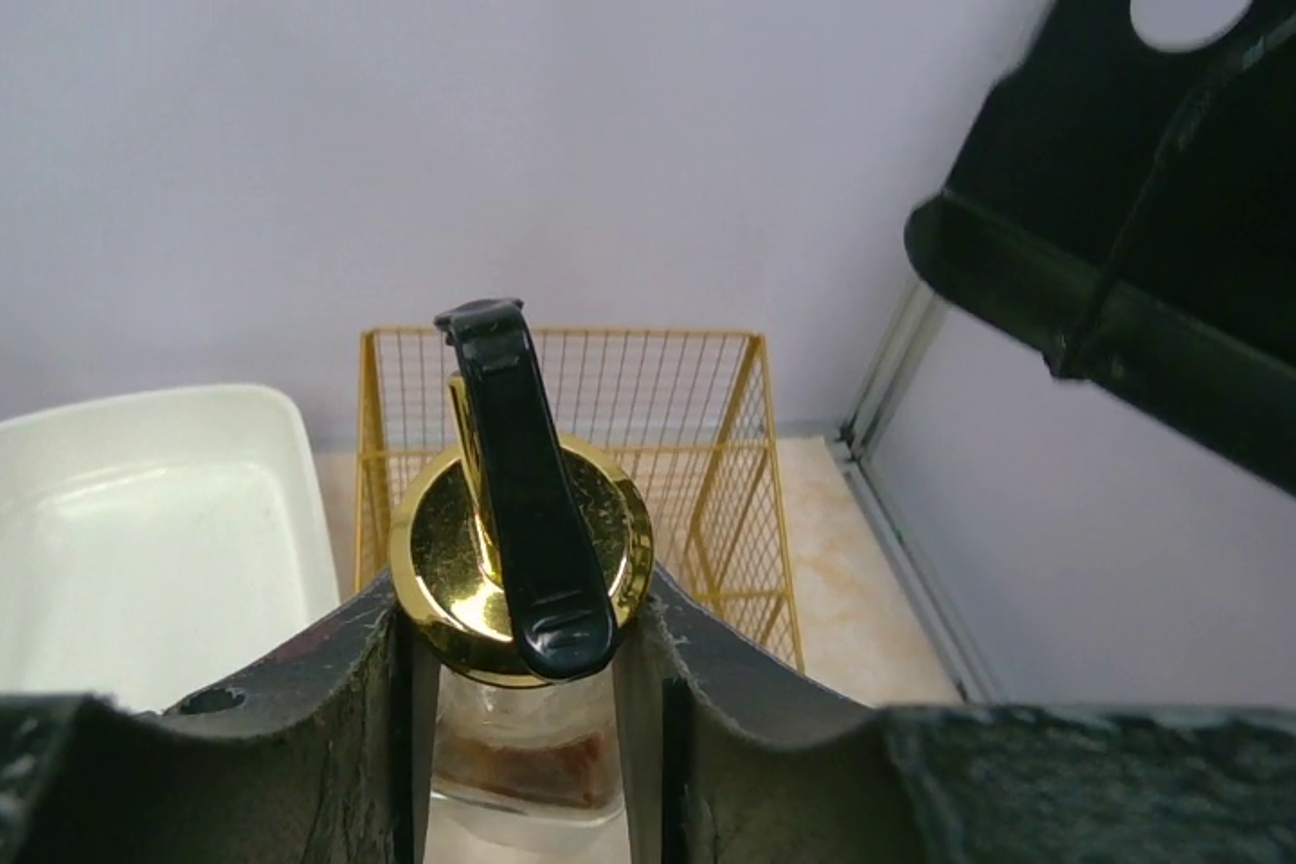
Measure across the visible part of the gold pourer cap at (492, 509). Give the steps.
True size ≈ 3.4 cm
Opposite edges: (393, 572), (592, 447)
Apparent size = √((592 - 393)² + (572 - 447)²) = 235 px
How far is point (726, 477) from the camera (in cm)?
60.6
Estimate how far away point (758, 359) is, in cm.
53.3
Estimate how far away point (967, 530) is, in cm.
68.2
